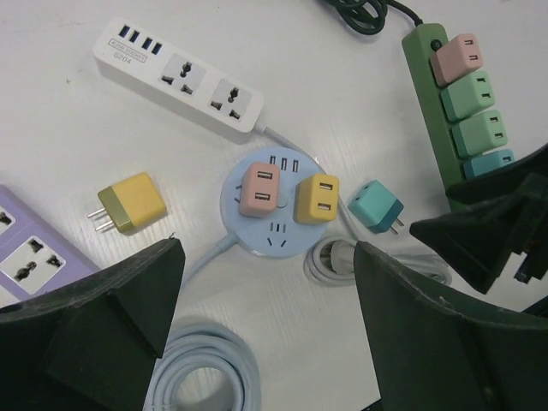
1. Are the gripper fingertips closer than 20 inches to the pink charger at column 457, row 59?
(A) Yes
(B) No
A
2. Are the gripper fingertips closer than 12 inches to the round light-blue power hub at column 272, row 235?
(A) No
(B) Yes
B
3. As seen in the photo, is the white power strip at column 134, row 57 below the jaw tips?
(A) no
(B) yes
A
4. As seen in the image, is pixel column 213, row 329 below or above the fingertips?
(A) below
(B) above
A
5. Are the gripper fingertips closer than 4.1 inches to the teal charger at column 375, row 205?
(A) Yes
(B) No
B
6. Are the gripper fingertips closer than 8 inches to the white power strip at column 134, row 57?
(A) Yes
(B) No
B
